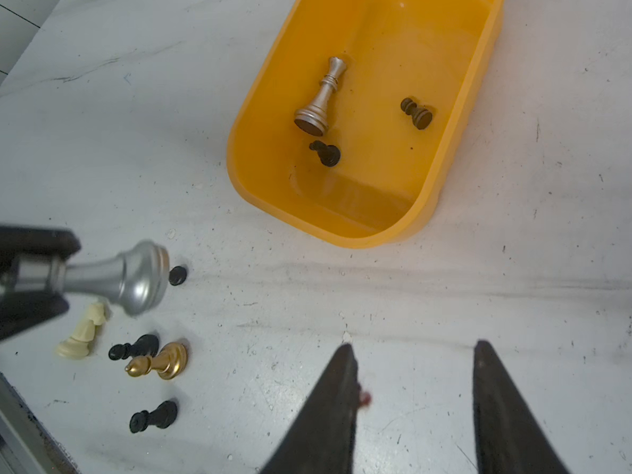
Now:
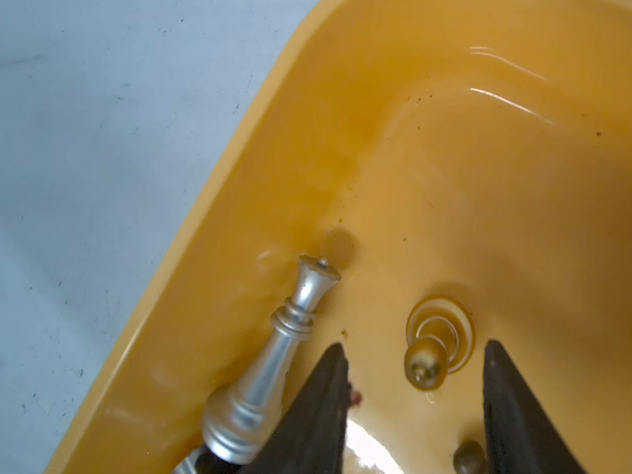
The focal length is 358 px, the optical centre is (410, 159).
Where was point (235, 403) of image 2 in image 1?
[310, 106]
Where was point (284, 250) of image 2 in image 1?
[322, 55]
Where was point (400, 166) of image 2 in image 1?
[368, 23]
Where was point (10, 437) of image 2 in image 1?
[181, 207]
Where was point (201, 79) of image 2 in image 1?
[271, 24]
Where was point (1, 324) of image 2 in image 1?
[170, 161]
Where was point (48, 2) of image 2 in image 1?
[183, 17]
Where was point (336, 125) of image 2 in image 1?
out of view
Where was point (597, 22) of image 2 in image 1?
out of view
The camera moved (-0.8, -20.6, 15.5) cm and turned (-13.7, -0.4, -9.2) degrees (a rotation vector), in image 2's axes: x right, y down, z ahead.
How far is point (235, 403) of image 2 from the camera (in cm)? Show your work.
Match in image 1: (310, 106)
Lens distortion: small, but non-square pixels can throw off triangulation
Depth ≈ 12.8 cm
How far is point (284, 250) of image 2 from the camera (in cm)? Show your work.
Match in image 1: (322, 55)
Lens distortion: small, but non-square pixels can throw off triangulation
Depth ≈ 13.8 cm
